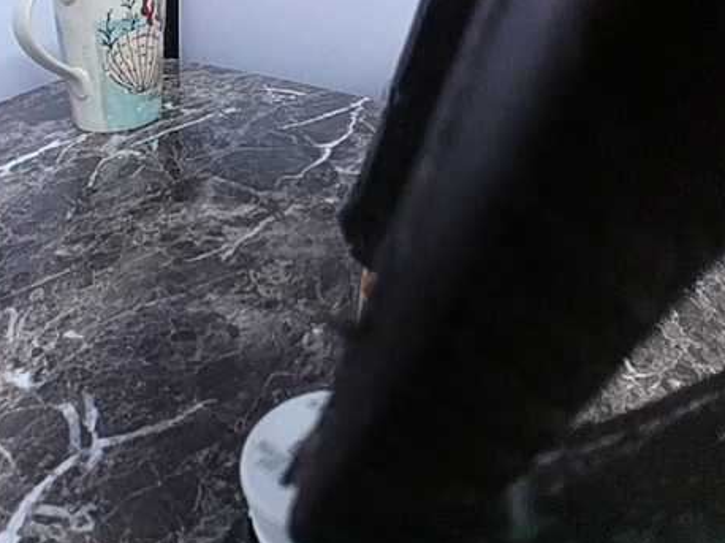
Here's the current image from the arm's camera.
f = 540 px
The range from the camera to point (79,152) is 34.0 cm.
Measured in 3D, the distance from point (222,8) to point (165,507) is 59.0 cm.
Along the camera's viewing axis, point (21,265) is 23.4 cm out.
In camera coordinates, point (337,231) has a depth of 29.0 cm.
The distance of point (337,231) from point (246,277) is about 6.3 cm.
